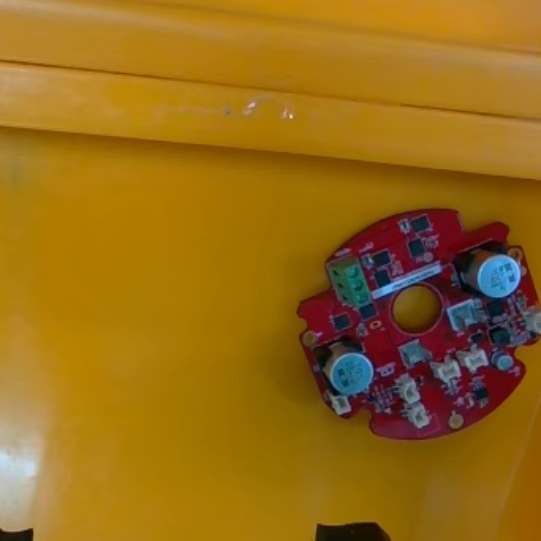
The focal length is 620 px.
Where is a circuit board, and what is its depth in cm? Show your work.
Position in the image: (419, 323)
Edge pixels: (309, 363), (533, 284)
Size in pixels = √((533 − 309)² + (363 − 284)²) = 238 px
Physical size ≈ 8.9 cm
Distance = focal length × physical size ÷ size in pixels = 620 × 8.9 ÷ 238 = 23.2 cm
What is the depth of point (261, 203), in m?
0.23
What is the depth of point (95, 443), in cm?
25.6
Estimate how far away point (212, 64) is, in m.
0.15
